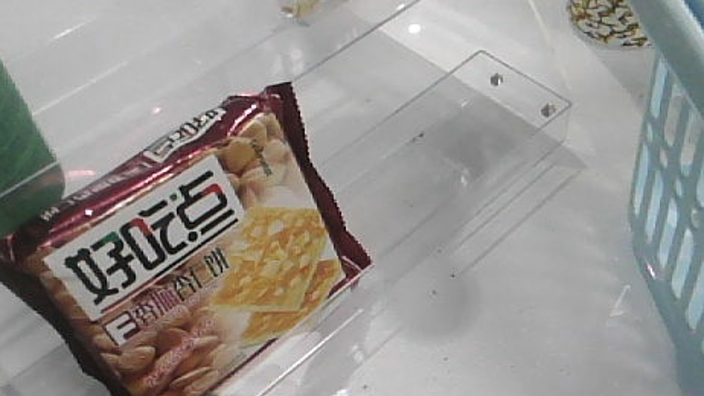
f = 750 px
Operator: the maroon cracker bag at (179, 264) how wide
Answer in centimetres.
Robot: Probably around 13.4 cm.
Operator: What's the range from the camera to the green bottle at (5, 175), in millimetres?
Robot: 298 mm.
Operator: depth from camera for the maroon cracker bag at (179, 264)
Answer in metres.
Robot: The maroon cracker bag at (179, 264) sits about 0.324 m away.
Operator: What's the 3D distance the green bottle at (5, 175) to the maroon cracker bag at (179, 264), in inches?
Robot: Around 2.9 in.
